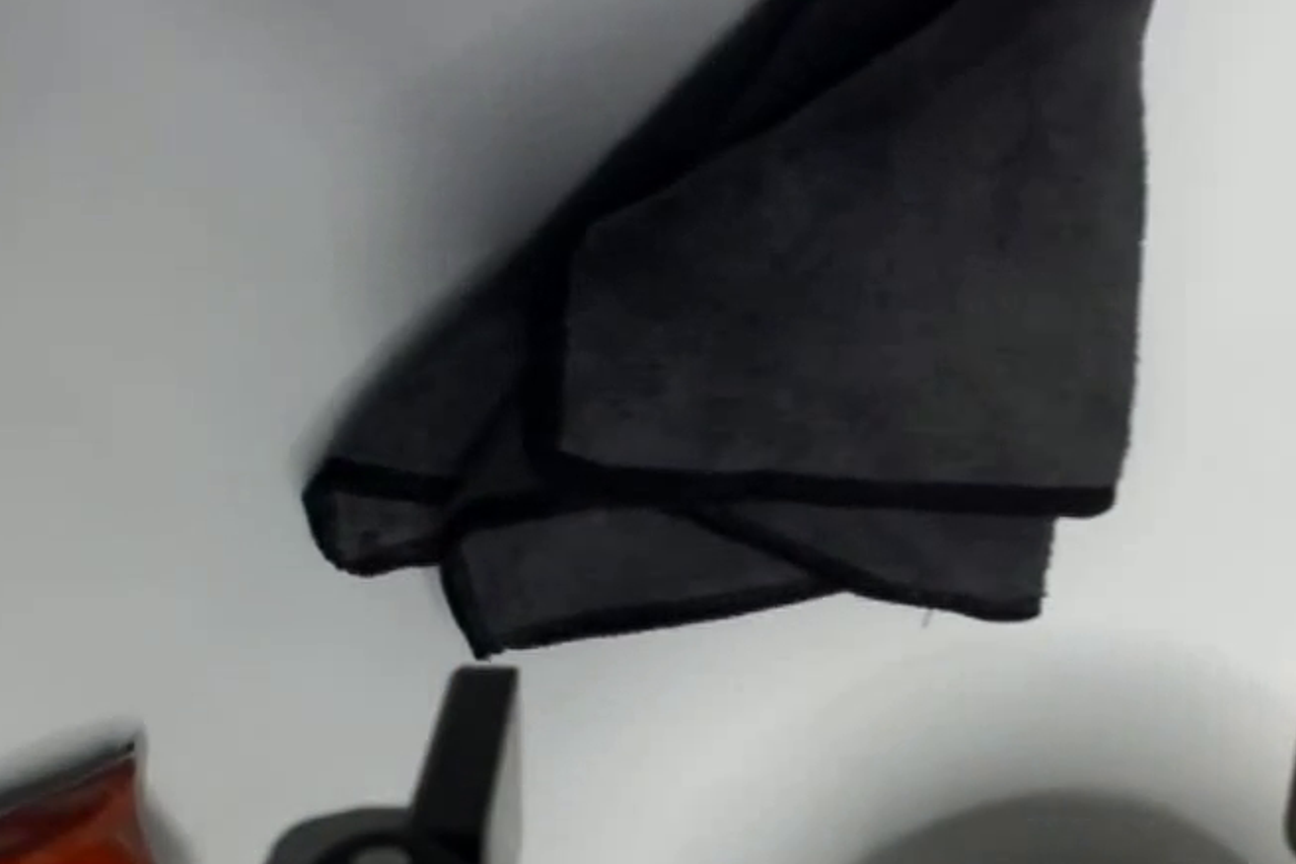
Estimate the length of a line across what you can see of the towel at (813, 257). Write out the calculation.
True size ~ 11.7 cm
Endpoints: (660, 103), (1072, 518)
Size in the image = sqrt((1072 - 660)**2 + (518 - 103)**2) = 585 px
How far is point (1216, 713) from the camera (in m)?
0.328
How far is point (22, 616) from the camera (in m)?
0.324
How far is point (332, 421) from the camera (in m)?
0.311
